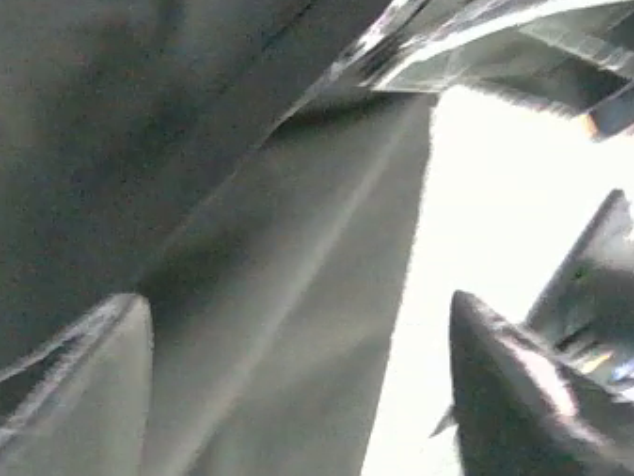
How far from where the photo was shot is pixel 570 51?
0.207 metres

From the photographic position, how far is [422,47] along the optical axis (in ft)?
0.580

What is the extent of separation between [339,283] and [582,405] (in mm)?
235

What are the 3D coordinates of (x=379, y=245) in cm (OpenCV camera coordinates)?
(2.6, 0.3, 34.0)

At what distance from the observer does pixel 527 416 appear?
9.3cm

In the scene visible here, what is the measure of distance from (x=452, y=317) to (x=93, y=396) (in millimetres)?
62

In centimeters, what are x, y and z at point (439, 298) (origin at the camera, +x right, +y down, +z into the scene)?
(6.6, 3.2, 44.5)

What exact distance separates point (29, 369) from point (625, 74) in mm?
175

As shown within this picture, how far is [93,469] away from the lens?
10.7cm

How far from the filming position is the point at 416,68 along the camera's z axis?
7.26 inches

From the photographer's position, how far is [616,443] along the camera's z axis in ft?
0.268

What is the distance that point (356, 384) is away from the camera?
33.9cm

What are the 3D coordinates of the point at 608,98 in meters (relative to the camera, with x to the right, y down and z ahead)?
(0.080, -0.038, 0.223)

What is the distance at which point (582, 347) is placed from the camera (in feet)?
1.697

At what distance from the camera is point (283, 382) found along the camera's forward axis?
0.317m

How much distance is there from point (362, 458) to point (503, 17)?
0.725 feet
